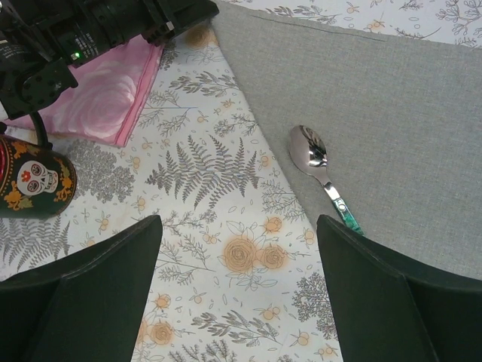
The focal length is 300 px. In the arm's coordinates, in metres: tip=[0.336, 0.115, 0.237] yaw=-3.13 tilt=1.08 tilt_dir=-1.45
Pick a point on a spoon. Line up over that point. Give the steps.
Spoon: at (306, 146)
Where the gripper would land: (278, 234)
Error right in the image ≈ 0.038 m
Error up in the image ≈ 0.101 m
Image right, in the arm's axes = (cos(yaw), sin(yaw)) = (cos(-3.13), sin(-3.13)) = (-1.000, -0.012)
Image up, in the arm's axes = (-sin(yaw), cos(yaw)) = (0.012, -1.000)
Move = error right × image right + error up × image up = 0.038 × (-1.000, -0.012) + 0.101 × (0.012, -1.000) = (-0.037, -0.101) m
Goal = tip + move = (0.336, 0.115) + (-0.037, -0.101) = (0.299, 0.014) m
Distance to move = √((-0.037)² + (-0.101)²) = 0.108 m
Lined up before the move (within 0.02 m)? 0.108 ≥ 0.02, so no
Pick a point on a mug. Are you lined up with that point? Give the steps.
Mug: at (38, 176)
Where the gripper would land: (278, 234)
Error right in the image ≈ -0.294 m
Error up in the image ≈ 0.071 m
Image right, in the arm's axes = (cos(yaw), sin(yaw)) = (cos(-3.13), sin(-3.13)) = (-1.000, -0.012)
Image up, in the arm's axes = (-sin(yaw), cos(yaw)) = (0.012, -1.000)
Move = error right × image right + error up × image up = -0.294 × (-1.000, -0.012) + 0.071 × (0.012, -1.000) = (0.295, -0.067) m
Goal = tip + move = (0.336, 0.115) + (0.295, -0.067) = (0.631, 0.048) m
Distance to move = √(0.295² + (-0.067)²) = 0.303 m
Lined up (within 0.02 m)? 0.303 ≥ 0.02, so no
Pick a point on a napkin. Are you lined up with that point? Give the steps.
Napkin: at (101, 109)
Where the gripper would land: (278, 234)
Error right in the image ≈ -0.249 m
Error up in the image ≈ 0.179 m
Image right, in the arm's axes = (cos(yaw), sin(yaw)) = (cos(-3.13), sin(-3.13)) = (-1.000, -0.012)
Image up, in the arm's axes = (-sin(yaw), cos(yaw)) = (0.012, -1.000)
Move = error right × image right + error up × image up = -0.249 × (-1.000, -0.012) + 0.179 × (0.012, -1.000) = (0.251, -0.176) m
Goal = tip + move = (0.336, 0.115) + (0.251, -0.176) = (0.587, -0.061) m
Distance to move = √(0.251² + (-0.176)²) = 0.307 m
Lined up (within 0.02 m)? 0.307 ≥ 0.02, so no
